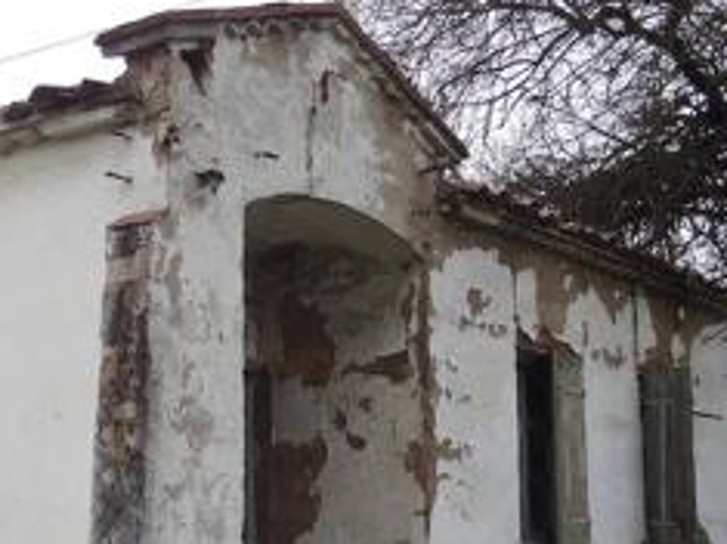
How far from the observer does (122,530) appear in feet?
23.5

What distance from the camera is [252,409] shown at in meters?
9.99

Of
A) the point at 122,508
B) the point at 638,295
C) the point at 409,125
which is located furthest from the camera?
the point at 638,295

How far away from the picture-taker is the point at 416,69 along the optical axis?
14216 mm

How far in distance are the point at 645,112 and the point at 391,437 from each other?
5.33 meters

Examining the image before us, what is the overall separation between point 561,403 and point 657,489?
1.42m

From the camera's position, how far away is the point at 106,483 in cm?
724

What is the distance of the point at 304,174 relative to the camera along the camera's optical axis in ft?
27.6

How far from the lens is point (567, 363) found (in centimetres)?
1131

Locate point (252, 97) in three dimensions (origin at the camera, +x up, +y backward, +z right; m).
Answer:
(0.95, -8.09, -0.61)

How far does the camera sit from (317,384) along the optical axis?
9.77 meters

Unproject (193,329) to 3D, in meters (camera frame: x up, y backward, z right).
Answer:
(-0.29, -7.57, -0.87)

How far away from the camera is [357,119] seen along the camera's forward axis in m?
8.93

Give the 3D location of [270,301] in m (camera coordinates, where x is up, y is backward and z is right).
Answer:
(-0.20, -10.12, -0.63)

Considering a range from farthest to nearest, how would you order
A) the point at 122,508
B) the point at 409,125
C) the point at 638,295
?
the point at 638,295 → the point at 409,125 → the point at 122,508

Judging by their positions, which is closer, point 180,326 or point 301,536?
point 180,326

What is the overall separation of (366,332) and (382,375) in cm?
30

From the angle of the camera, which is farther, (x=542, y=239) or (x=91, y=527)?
(x=542, y=239)

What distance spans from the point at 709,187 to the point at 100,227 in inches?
306

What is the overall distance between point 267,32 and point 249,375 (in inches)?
106

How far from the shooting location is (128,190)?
24.9 feet

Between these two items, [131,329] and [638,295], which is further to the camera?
[638,295]

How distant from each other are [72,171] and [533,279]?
4.20m
